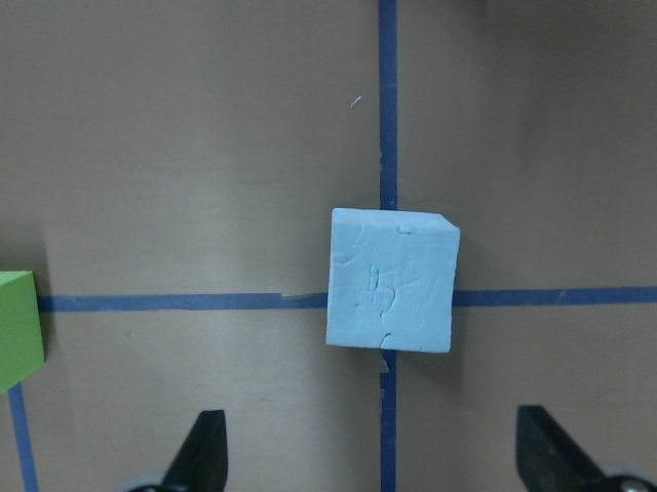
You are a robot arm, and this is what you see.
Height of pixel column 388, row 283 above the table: 5.9cm
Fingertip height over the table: 12.3cm
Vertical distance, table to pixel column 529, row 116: 0.0cm
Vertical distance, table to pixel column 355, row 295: 6.0cm
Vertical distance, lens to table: 26.9cm
